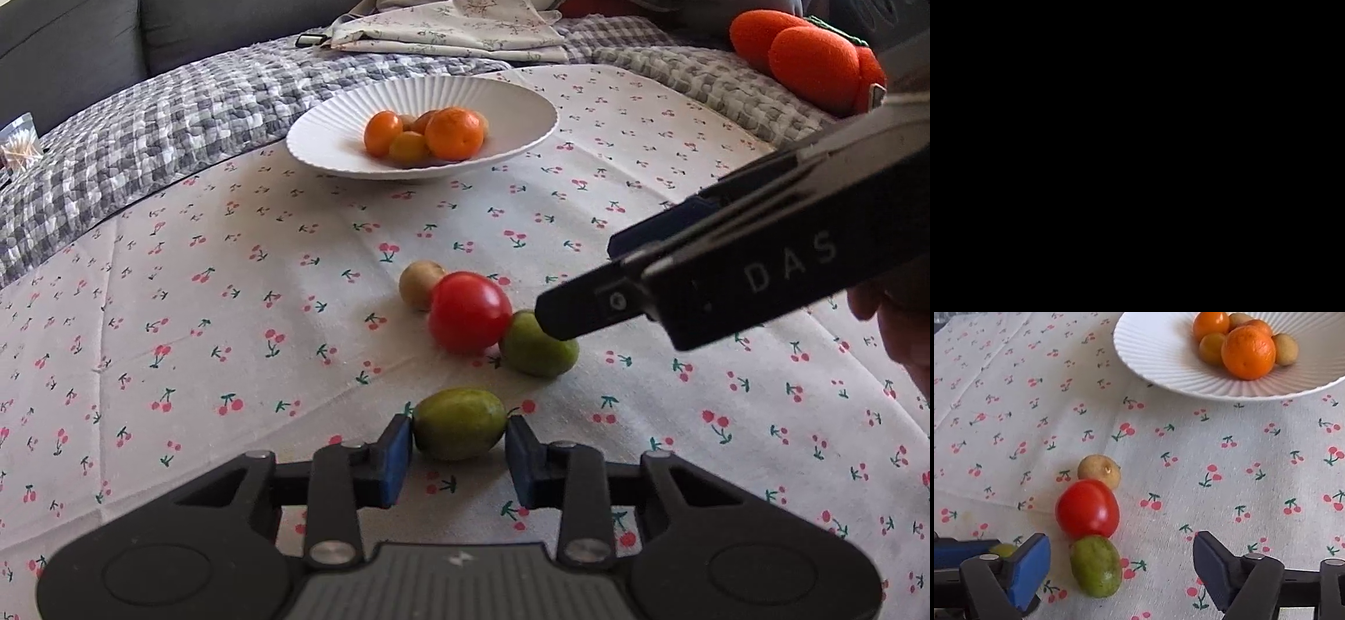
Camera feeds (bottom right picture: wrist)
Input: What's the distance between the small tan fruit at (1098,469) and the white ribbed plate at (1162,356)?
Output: 11.9 cm
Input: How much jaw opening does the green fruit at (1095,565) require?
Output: 2.6 cm
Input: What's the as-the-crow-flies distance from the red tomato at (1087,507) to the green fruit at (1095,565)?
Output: 3.5 cm
